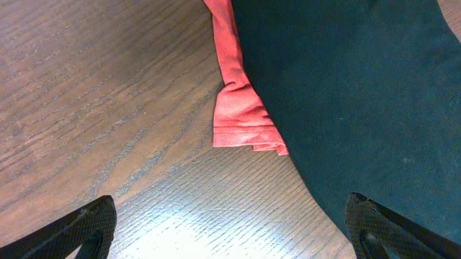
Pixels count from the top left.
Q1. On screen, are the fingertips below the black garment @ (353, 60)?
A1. yes

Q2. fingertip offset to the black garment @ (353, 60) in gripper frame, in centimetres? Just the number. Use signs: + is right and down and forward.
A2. (+13, -4, +18)

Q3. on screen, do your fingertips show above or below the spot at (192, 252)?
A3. above

